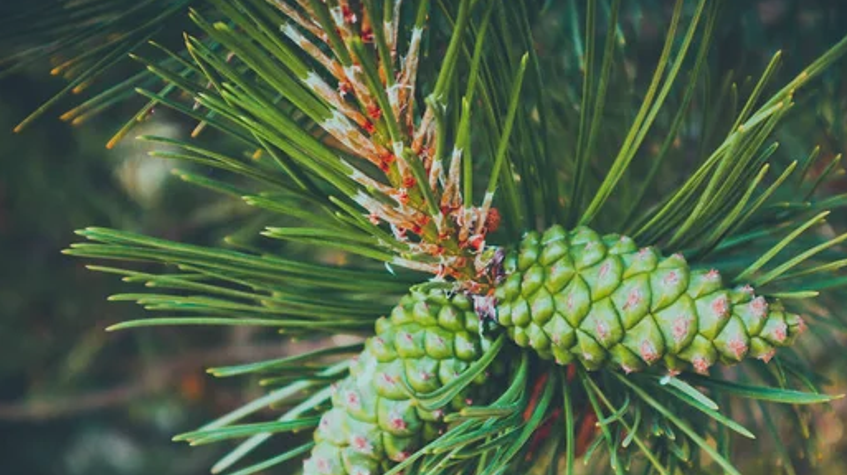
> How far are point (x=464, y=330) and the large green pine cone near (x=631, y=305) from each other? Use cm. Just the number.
3.1
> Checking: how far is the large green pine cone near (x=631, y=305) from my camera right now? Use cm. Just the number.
18.1
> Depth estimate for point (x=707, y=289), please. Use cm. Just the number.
18.0
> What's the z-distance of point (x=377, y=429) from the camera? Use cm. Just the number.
19.2
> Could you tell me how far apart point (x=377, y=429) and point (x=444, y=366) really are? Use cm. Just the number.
1.6
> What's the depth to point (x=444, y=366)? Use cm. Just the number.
19.0
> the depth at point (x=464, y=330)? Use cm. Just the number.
19.4
